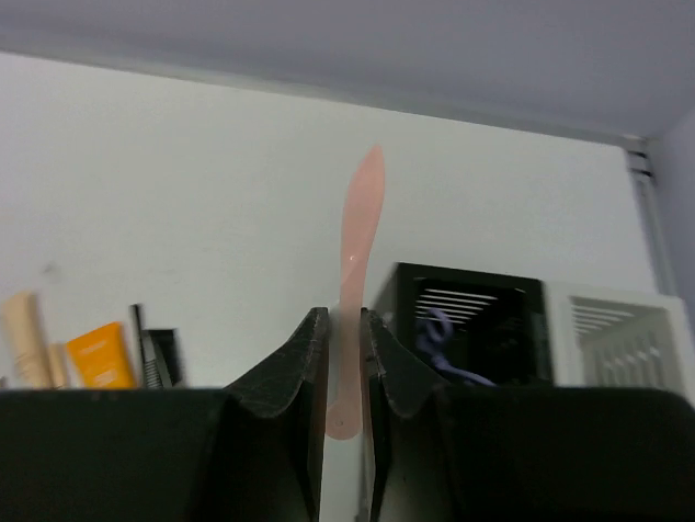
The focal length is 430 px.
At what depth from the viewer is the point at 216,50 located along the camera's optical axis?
0.509m

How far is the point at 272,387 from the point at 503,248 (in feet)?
1.397

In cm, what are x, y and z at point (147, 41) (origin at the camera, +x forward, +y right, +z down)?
(50.3, -23.7, -26.1)

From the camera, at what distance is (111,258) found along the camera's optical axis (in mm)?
405

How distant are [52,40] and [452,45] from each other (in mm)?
468

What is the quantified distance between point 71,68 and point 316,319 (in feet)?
1.752

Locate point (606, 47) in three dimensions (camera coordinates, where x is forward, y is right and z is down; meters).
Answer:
(0.461, 0.280, -0.230)

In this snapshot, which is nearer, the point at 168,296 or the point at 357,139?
the point at 168,296

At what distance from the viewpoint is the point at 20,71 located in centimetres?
48.0

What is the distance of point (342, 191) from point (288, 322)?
15.6cm

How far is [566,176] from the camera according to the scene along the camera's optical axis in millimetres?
515

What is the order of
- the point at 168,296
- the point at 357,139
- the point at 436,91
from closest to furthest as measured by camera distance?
the point at 168,296
the point at 357,139
the point at 436,91

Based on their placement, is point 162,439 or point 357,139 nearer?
point 162,439

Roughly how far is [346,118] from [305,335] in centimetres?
43.6

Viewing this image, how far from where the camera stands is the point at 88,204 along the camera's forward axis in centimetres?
42.5

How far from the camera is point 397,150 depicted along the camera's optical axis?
49.9 centimetres

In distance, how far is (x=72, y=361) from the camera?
361 mm

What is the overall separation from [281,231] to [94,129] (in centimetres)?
23.7

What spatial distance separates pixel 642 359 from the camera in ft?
1.062

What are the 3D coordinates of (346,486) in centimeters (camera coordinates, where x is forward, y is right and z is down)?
(35.2, 0.0, 18.4)

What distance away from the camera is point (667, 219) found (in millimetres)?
532

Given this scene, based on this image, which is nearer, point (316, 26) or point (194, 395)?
point (194, 395)

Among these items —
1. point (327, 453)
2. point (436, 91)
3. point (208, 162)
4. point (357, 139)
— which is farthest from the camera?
point (436, 91)
